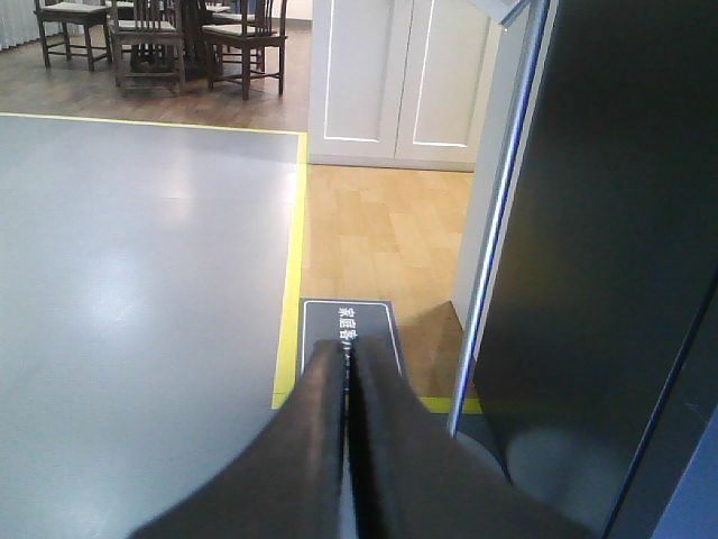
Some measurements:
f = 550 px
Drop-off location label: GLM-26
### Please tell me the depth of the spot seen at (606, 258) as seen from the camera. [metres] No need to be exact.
The spot seen at (606, 258) sits about 0.8 meters away.

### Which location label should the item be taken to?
GLM-26

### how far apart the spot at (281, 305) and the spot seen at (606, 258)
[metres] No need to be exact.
~1.0 meters

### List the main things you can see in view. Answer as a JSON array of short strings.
["chairs", "white cabinet doors", "grey floor", "wood-look floor", "yellow floor lines", "dark floor plate with white characters", "metal pole", "large dark panel", "dark gripper fingers"]

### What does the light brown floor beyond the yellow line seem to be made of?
It seems to be made of wood or wood-look planks.

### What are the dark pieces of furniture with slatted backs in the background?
Chairs

